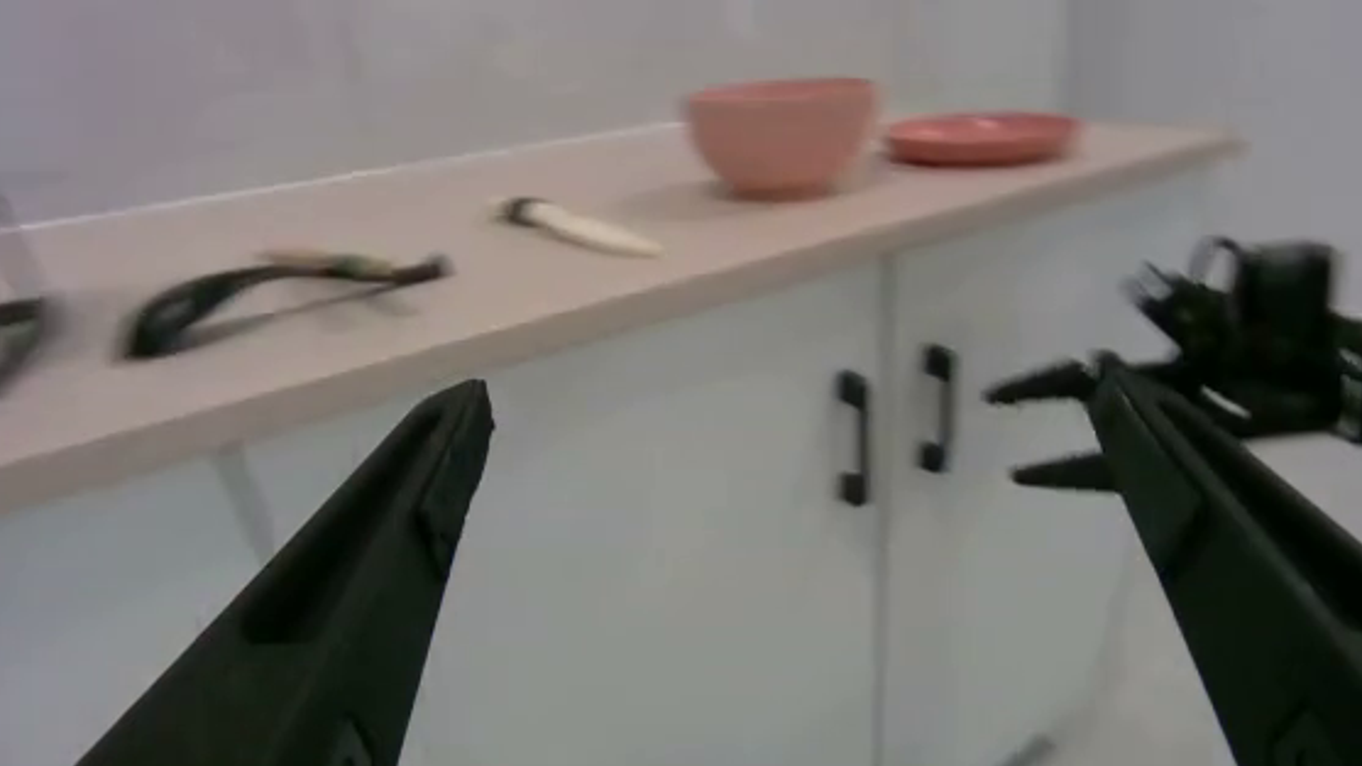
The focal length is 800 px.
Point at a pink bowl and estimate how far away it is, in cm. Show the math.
Location: (778, 133)
Opposite edges: (694, 144), (865, 135)
Size in pixels = sqrt((865 - 694)**2 + (144 - 135)**2) = 171 px
True size ~ 12.7 cm
Distance from the camera = focal length * true size / size in pixels = 800 * 12.7 / 171 = 59.4 cm
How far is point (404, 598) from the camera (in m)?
0.095
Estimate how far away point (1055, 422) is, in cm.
73.3
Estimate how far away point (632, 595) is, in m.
0.520
